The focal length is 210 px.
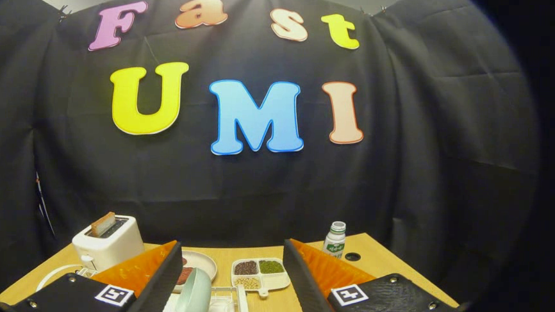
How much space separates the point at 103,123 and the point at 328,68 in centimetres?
99.8

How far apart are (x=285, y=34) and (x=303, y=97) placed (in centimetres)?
37.0

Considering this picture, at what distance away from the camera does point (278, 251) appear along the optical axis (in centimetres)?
64.4

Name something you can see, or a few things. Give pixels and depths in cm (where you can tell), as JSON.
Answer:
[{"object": "white toaster", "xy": [108, 241], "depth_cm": 32.7}, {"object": "small bottle", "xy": [334, 240], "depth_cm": 46.2}, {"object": "pale green plate", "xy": [191, 309]}, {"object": "divided white dish", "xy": [259, 273], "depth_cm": 49.4}, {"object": "small plate", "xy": [200, 261], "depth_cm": 52.3}]

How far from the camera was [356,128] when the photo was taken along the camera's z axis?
91.7 cm

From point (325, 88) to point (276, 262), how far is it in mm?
802

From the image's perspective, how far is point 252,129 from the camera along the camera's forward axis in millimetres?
775

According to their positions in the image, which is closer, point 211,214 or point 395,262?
point 395,262

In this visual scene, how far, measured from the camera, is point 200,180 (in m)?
0.71

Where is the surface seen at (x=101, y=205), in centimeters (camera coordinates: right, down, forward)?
(-66.7, 22.1, 57.9)

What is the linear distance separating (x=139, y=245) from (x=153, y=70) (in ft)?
2.40

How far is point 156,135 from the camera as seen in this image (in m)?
0.66

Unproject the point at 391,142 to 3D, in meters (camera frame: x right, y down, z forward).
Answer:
(0.578, -0.080, 0.947)

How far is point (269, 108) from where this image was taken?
797 mm

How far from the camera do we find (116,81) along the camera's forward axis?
1.952 ft

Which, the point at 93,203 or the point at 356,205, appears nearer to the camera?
the point at 93,203

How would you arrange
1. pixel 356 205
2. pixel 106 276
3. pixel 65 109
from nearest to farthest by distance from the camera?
1. pixel 106 276
2. pixel 65 109
3. pixel 356 205

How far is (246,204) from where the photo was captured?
771mm
